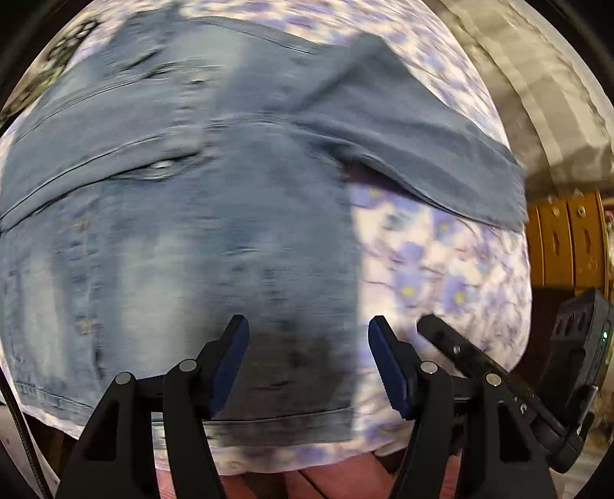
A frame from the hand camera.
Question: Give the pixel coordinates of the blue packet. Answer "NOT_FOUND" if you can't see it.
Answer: NOT_FOUND

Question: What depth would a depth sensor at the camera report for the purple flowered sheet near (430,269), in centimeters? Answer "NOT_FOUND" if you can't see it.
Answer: Approx. 24.7cm.

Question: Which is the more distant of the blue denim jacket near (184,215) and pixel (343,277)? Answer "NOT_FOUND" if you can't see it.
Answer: Pixel (343,277).

